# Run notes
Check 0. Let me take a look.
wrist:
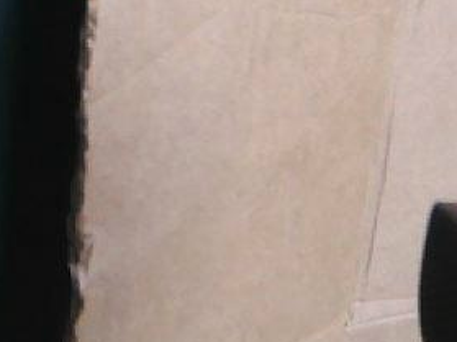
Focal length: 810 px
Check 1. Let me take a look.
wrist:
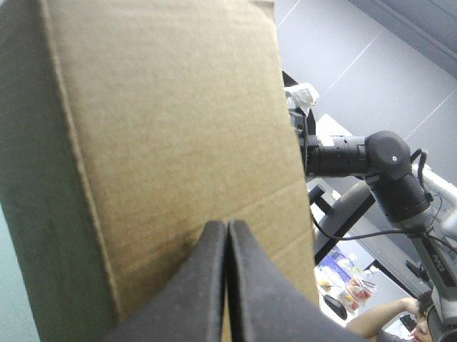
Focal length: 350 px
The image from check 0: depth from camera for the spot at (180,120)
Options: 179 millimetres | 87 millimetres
179 millimetres
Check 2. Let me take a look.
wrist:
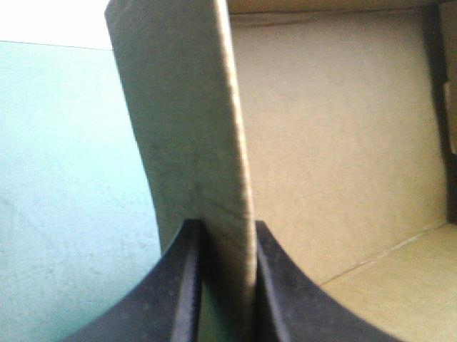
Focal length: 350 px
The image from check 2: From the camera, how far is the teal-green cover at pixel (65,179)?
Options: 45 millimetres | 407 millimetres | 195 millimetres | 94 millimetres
407 millimetres
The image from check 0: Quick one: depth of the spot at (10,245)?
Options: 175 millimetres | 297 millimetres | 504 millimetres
175 millimetres
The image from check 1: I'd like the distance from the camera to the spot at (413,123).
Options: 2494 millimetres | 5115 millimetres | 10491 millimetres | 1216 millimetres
2494 millimetres
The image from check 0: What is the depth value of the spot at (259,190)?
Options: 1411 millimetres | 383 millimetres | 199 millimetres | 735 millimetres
199 millimetres
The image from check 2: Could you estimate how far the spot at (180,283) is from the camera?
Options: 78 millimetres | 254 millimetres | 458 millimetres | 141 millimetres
78 millimetres
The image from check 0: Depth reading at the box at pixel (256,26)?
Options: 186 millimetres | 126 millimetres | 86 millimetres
186 millimetres
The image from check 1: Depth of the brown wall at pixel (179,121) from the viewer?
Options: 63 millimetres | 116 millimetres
116 millimetres
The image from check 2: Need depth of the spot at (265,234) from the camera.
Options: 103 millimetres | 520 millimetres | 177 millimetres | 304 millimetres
103 millimetres
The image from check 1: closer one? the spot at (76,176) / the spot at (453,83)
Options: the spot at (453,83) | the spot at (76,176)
the spot at (76,176)
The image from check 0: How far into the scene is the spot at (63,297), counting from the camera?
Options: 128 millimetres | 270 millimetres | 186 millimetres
186 millimetres
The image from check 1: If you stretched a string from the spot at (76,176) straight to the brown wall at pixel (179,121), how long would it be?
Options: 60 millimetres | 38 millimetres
38 millimetres
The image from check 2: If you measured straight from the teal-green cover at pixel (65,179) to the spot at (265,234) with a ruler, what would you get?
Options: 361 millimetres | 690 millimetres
361 millimetres
